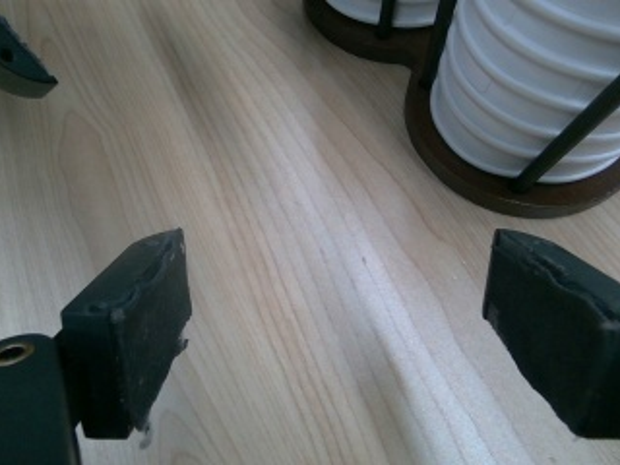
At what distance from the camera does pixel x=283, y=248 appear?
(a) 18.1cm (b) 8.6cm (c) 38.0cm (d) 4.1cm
(a)

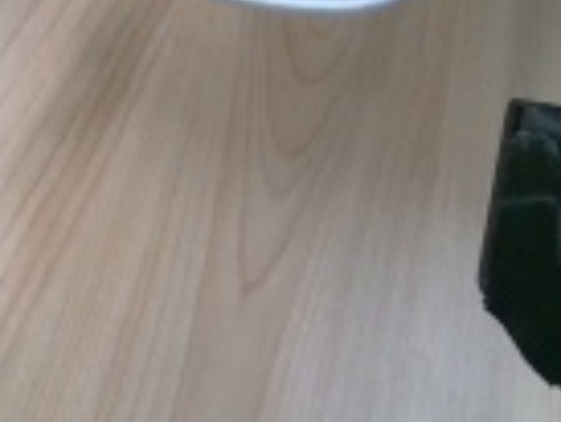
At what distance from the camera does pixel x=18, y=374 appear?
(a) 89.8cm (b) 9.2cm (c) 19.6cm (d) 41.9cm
(c)

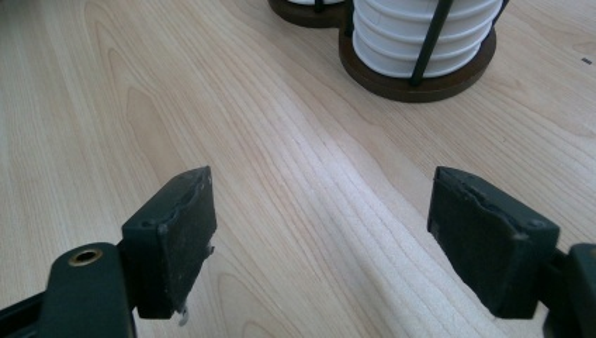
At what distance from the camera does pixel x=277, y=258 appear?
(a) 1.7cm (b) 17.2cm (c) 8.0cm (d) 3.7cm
(b)

